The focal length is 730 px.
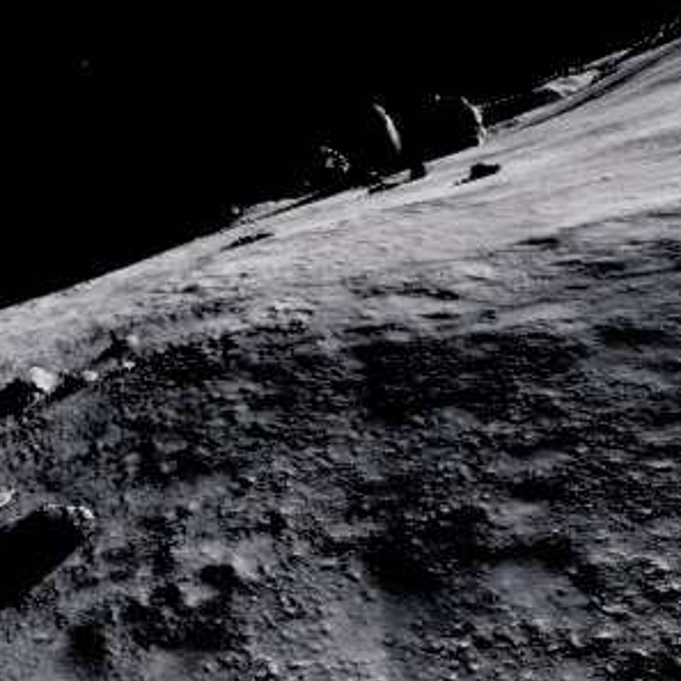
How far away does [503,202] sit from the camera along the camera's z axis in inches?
986

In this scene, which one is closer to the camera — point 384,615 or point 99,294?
point 384,615

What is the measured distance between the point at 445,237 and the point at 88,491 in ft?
42.5

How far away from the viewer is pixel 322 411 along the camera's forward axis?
13.2 metres

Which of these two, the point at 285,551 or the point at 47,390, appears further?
the point at 47,390

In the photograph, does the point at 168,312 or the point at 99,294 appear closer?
the point at 168,312

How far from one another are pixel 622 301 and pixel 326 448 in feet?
19.2

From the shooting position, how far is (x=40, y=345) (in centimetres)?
2398

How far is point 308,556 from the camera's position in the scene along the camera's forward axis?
924 cm

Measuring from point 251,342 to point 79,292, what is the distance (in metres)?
26.6

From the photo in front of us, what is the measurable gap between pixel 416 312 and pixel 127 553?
828 centimetres

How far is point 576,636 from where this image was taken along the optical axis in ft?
21.6

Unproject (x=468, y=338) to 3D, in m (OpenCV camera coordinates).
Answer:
(2.38, 0.03, 14.01)

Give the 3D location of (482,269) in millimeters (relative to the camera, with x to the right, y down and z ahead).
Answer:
(3279, -1546, 17690)

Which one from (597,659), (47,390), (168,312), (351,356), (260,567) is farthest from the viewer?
(168,312)

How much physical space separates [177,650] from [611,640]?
489 cm

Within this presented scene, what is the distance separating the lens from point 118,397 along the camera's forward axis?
1709 centimetres

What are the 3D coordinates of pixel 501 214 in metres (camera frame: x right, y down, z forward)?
(4.76, -3.62, 23.00)

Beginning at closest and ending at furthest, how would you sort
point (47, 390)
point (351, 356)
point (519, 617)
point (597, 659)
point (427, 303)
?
point (597, 659)
point (519, 617)
point (351, 356)
point (427, 303)
point (47, 390)

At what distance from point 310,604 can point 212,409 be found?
7084mm

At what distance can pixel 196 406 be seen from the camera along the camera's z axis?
15182 mm

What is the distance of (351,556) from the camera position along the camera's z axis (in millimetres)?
8979

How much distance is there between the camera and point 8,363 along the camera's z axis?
23.0 meters
